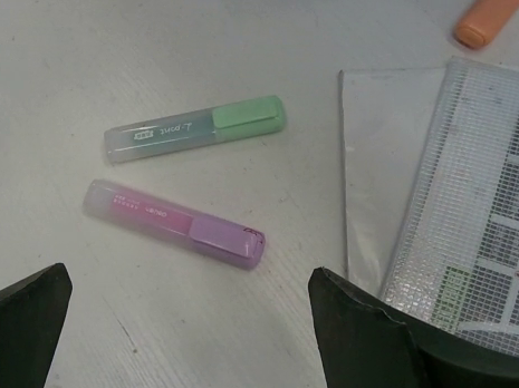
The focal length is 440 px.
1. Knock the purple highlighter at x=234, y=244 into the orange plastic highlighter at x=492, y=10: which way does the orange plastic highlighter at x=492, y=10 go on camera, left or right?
right
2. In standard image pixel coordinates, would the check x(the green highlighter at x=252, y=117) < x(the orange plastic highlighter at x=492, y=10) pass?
yes
